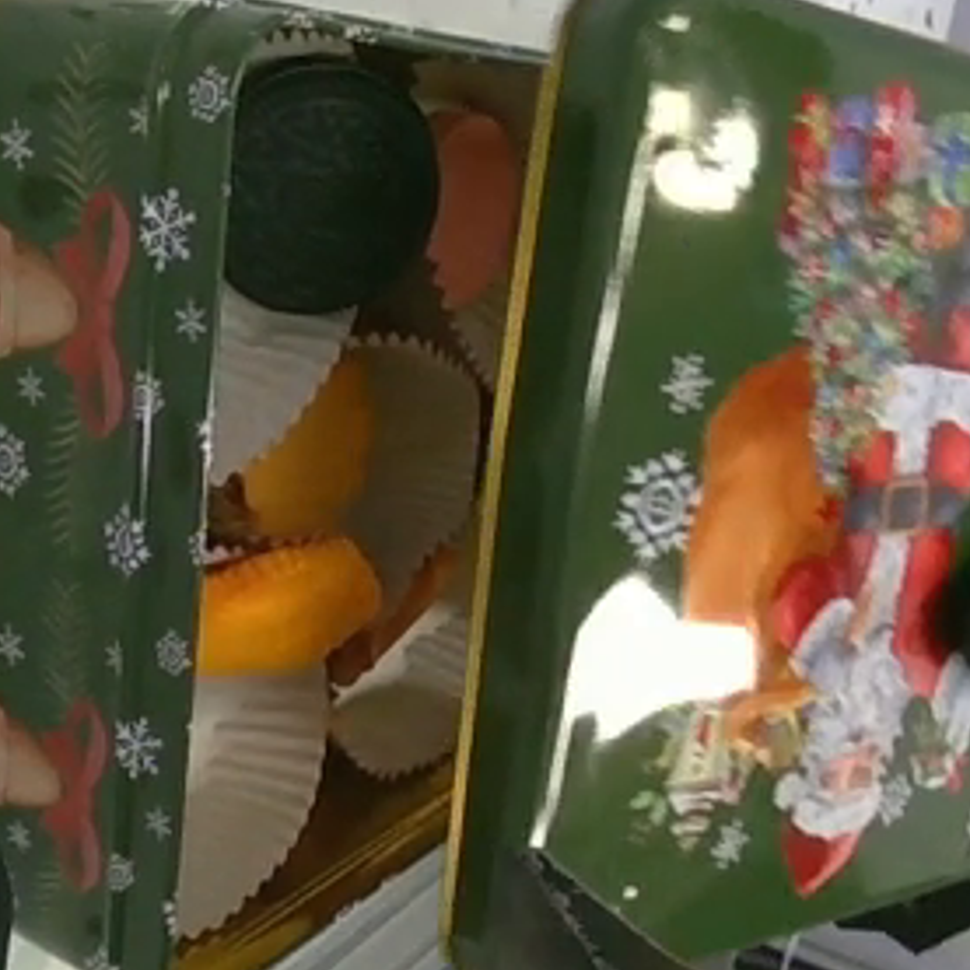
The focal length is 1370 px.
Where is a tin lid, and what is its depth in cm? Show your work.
Pixel: (838, 260)
Opposite edges: (724, 947), (878, 25)
Apparent span = sqrt((878 - 724)**2 + (947 - 25)**2) = 935 px
Actual span ~ 16.7 cm
Depth = focal length * actual span / apparent span = 1370 * 16.7 / 935 = 24.5 cm
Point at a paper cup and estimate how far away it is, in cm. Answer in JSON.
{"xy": [253, 730], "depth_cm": 29.8}
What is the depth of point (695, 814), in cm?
25.0
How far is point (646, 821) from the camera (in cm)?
24.3
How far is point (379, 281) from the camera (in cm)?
26.2
